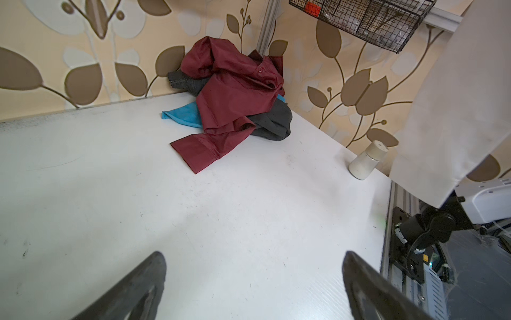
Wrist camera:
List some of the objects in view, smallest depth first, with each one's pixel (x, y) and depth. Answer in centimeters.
- black wire basket: [389, 25], 50.3 cm
- blue cloth: [188, 115], 50.4 cm
- dark gray cloth: [274, 124], 52.7 cm
- white salt shaker: [361, 167], 54.8 cm
- maroon shirt: [240, 86], 55.6 cm

